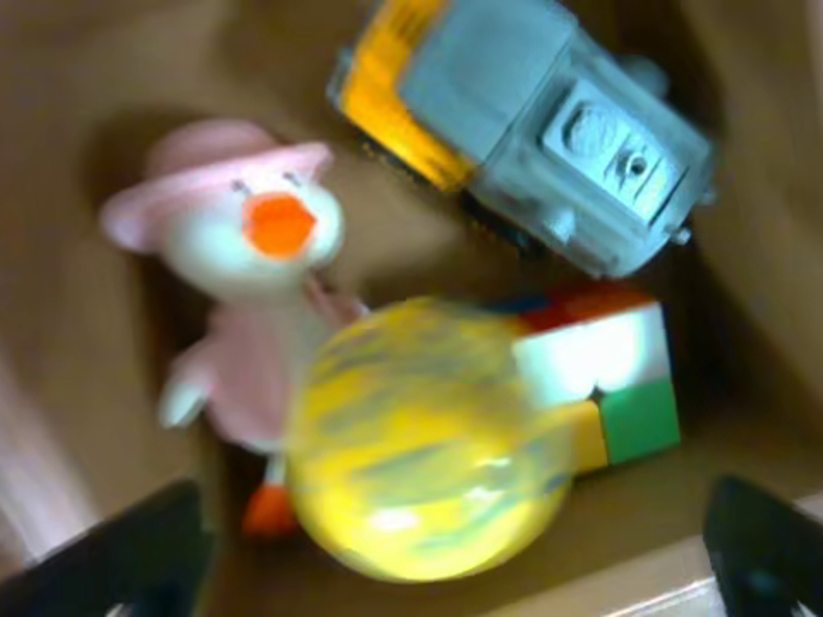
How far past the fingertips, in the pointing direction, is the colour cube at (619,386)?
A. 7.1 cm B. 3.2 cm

A

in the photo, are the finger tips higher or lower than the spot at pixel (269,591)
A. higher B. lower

A

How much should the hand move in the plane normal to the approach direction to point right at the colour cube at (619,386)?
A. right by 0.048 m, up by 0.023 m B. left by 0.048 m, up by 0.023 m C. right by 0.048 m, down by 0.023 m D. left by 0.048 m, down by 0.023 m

C

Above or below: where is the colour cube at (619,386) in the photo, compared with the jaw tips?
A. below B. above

B

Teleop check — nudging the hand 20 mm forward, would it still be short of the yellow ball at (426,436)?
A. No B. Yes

B

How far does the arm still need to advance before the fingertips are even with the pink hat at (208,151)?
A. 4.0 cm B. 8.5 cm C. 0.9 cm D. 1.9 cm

B

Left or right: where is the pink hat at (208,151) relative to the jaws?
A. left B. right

A

